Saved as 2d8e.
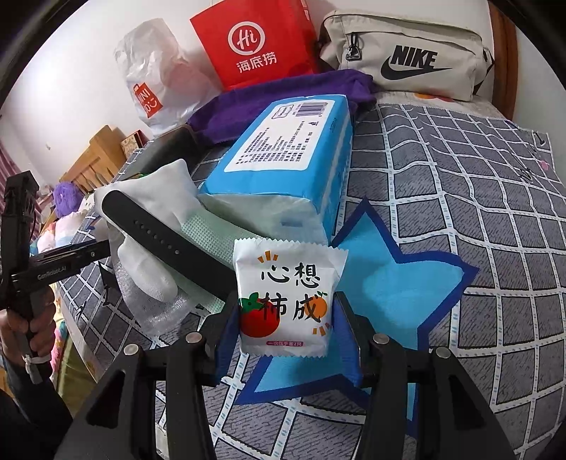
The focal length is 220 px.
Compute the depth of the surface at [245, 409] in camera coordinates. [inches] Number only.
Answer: 4.0
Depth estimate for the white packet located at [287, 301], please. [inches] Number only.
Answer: 4.2
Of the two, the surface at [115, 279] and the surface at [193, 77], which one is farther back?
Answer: surface at [193, 77]
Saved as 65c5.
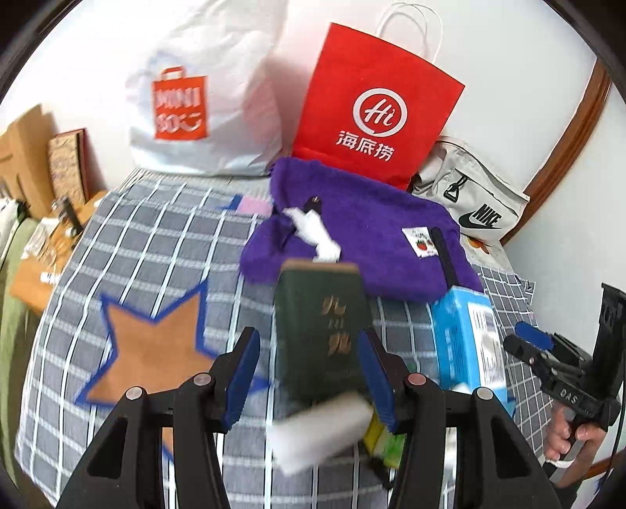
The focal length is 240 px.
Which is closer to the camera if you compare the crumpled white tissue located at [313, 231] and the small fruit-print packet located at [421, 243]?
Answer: crumpled white tissue
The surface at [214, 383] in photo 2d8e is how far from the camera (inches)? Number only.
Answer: 2.4
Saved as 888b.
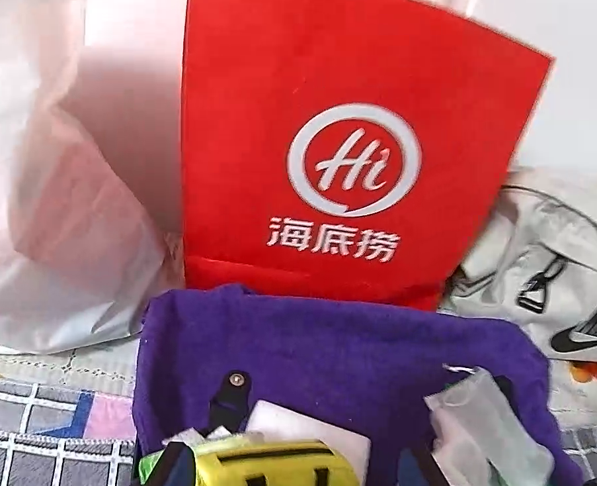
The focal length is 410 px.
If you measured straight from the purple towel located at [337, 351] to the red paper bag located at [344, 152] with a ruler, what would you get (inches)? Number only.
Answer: 6.4
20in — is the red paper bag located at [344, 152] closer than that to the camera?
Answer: yes
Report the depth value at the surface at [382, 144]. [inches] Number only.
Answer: 10.1
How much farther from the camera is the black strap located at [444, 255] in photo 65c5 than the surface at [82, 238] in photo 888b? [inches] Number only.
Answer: 5.9
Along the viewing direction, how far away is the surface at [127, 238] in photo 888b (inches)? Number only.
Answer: 10.9
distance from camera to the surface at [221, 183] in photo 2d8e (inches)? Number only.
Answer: 5.6
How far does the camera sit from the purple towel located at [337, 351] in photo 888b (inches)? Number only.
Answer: 12.9
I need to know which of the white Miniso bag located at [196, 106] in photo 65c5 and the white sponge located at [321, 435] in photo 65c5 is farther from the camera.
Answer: white Miniso bag
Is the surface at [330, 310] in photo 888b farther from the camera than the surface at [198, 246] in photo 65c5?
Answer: yes
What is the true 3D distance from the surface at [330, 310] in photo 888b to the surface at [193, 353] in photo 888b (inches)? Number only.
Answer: 4.5
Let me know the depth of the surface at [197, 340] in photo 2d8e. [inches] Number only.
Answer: 2.8
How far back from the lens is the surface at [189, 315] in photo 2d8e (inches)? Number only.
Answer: 6.0
